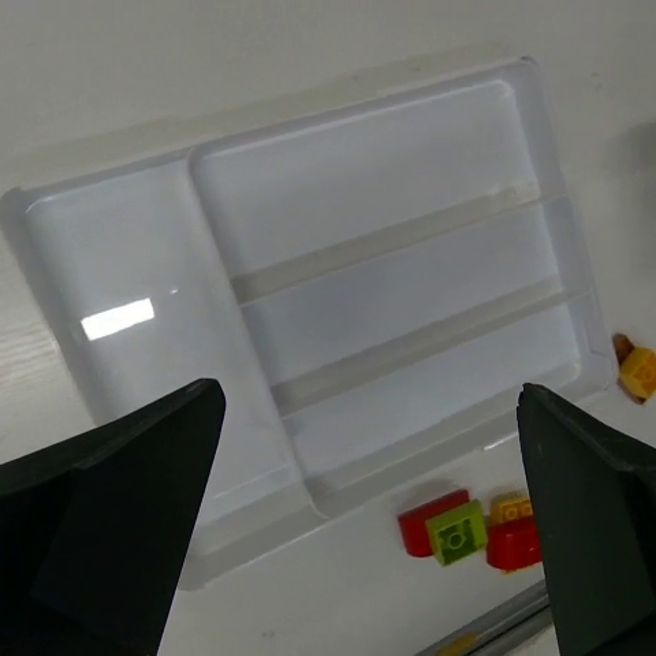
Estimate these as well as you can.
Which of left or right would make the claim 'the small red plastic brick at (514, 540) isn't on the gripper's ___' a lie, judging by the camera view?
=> Right.
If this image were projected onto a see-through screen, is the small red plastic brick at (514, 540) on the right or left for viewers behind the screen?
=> Left.
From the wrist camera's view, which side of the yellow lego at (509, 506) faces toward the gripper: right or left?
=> Left.
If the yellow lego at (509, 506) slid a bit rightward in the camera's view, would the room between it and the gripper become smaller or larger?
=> Larger.
